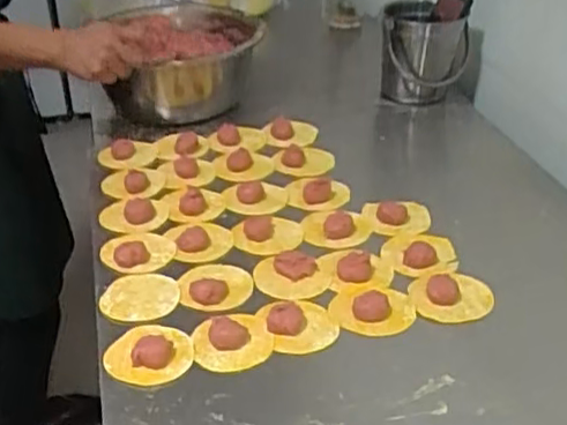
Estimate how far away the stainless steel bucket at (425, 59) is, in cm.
109.2
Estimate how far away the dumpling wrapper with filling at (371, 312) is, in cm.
75.4
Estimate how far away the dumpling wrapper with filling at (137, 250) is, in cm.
85.5
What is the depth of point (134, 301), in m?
0.794
